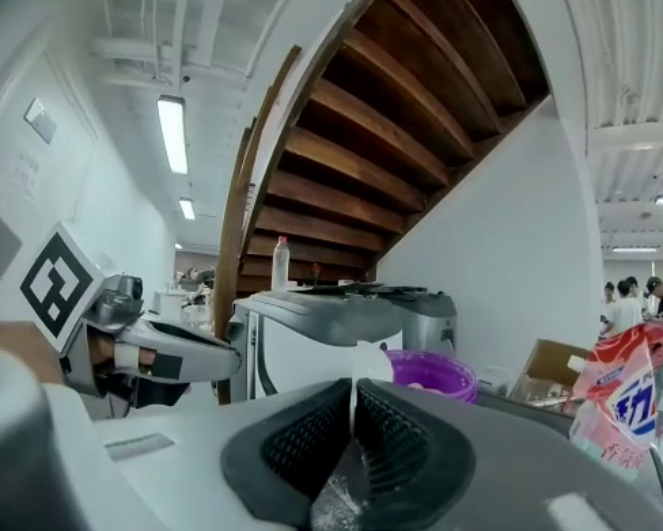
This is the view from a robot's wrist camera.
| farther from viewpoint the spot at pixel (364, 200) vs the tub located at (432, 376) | spot at pixel (364, 200) |
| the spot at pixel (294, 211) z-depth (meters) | 1.416 |
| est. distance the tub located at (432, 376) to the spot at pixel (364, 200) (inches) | 53.2 |
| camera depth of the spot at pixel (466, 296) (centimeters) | 123.1 |
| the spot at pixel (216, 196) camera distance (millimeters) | 3360 |
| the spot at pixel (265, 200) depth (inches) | 49.6 |
